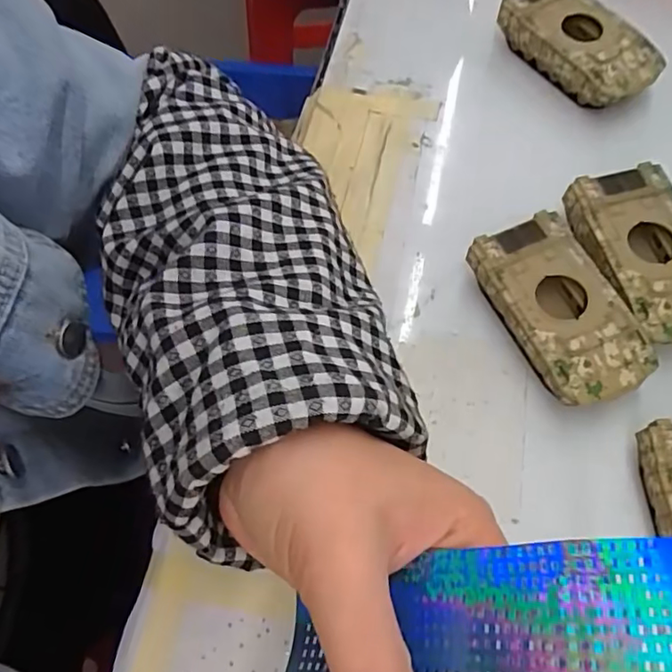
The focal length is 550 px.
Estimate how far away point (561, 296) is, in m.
0.260
